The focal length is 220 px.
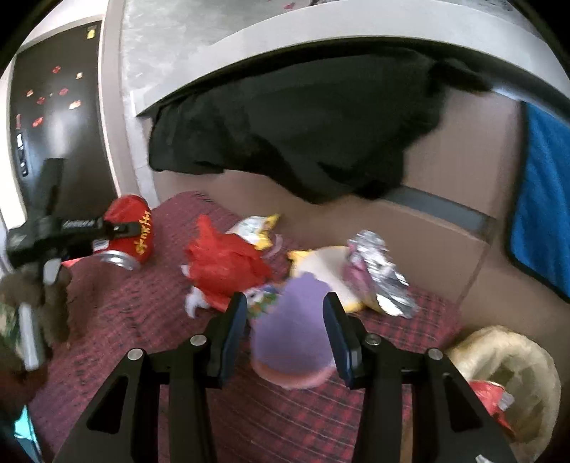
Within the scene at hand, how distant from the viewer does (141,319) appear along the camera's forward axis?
0.22m

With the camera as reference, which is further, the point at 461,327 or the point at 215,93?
the point at 215,93

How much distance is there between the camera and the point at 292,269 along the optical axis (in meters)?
0.28

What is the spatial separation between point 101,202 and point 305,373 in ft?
7.60

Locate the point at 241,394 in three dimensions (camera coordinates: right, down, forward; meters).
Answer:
(-0.038, 0.136, 0.157)

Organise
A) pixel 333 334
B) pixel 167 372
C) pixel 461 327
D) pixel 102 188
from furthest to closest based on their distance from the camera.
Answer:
pixel 102 188, pixel 461 327, pixel 333 334, pixel 167 372

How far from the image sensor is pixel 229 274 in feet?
0.64

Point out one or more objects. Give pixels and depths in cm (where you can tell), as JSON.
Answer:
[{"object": "woven basket", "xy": [517, 370]}, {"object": "can", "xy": [128, 210], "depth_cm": 23.5}, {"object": "crumpled silver foil wrapper", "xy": [381, 274], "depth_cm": 19.9}, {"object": "black cloth", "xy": [292, 135], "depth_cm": 21.3}, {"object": "purple cup", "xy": [290, 338], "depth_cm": 15.0}, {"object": "red plastic bag", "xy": [224, 264], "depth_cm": 19.5}]

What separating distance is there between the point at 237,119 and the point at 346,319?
28.8 cm

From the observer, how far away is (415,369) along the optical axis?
61mm

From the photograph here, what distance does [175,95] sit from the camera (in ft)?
1.21

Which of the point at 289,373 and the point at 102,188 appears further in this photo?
the point at 102,188

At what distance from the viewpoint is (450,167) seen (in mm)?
162

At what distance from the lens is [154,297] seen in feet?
0.84

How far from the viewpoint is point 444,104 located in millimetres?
133

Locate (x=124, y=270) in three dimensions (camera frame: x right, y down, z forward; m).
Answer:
(-0.273, 0.050, 0.303)

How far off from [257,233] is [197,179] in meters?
0.28

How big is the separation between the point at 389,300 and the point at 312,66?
0.853ft
